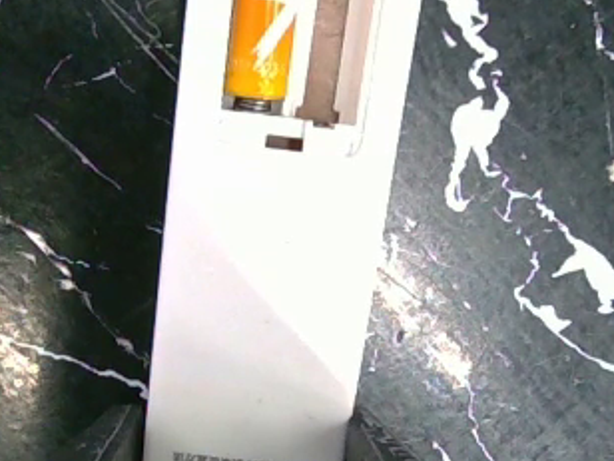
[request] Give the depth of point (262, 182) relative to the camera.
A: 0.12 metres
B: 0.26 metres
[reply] A: 0.12 metres
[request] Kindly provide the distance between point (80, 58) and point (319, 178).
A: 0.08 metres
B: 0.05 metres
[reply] B: 0.05 metres
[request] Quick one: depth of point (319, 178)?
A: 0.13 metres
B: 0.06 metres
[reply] A: 0.13 metres
